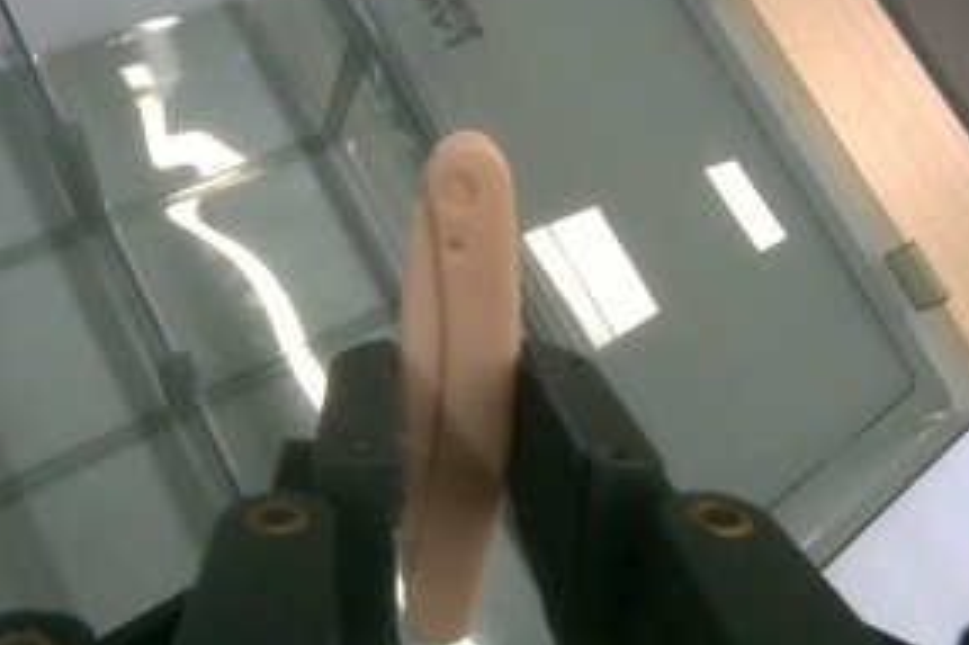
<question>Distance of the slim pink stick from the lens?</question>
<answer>8.6 cm</answer>
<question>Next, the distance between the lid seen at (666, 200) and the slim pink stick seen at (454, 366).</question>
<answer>14.9 cm</answer>
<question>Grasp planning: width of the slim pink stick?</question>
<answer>1.3 cm</answer>
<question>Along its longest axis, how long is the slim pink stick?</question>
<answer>6.6 cm</answer>
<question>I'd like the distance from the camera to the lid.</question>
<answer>20.9 cm</answer>
